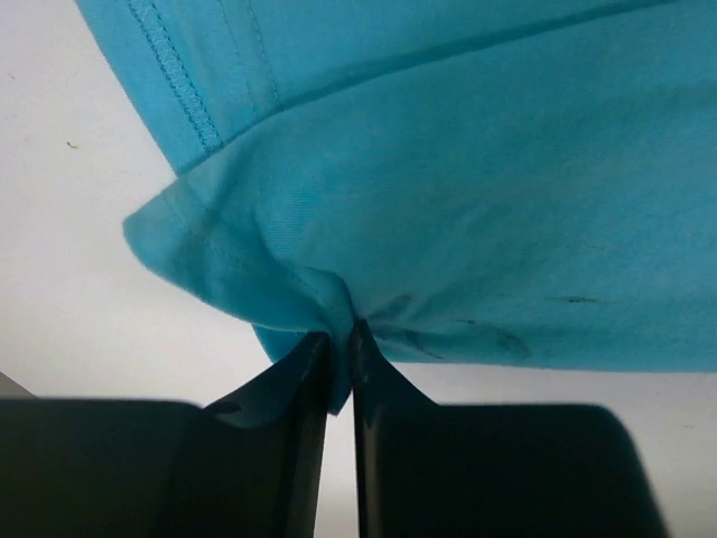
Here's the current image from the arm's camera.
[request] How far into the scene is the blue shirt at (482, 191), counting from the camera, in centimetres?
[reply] 10.8 cm
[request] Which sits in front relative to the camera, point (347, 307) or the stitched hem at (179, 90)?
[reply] The stitched hem at (179, 90)
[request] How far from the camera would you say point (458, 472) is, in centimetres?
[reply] 3.1 cm
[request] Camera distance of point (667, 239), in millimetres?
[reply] 108 mm
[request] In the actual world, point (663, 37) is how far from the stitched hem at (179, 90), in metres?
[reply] 0.103 m
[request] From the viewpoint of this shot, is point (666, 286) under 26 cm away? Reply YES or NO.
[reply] YES
